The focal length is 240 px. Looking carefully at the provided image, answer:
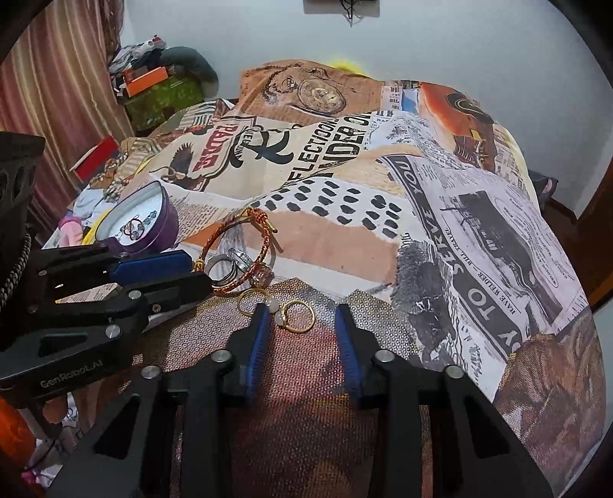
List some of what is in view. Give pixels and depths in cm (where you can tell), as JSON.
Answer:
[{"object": "gold ring", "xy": [299, 314]}, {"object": "large pale stone", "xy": [262, 276], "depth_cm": 14.3}, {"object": "bedspread", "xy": [479, 230], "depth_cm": 17.8}]

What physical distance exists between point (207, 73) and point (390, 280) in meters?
1.785

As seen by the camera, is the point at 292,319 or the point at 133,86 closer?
the point at 292,319

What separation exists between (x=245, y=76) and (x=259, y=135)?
0.385m

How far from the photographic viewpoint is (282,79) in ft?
1.590

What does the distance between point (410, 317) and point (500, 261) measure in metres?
0.126

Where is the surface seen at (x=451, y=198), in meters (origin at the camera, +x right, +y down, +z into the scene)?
(0.157, -0.057, 0.204)

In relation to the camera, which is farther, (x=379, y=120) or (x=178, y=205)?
(x=379, y=120)

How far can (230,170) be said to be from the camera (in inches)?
11.02

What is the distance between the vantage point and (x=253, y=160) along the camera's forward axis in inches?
10.92

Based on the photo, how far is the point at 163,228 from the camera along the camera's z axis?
0.198 m

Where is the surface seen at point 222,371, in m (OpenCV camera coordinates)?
(-0.026, 0.039, 0.069)

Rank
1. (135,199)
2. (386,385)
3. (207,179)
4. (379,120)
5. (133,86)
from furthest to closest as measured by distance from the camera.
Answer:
(133,86)
(379,120)
(207,179)
(135,199)
(386,385)

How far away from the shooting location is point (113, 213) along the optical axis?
214 millimetres

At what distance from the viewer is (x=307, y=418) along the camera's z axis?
0.079m

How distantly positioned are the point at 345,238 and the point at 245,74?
632mm

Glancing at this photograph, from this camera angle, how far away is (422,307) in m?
0.122

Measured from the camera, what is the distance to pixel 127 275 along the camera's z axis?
0.392ft
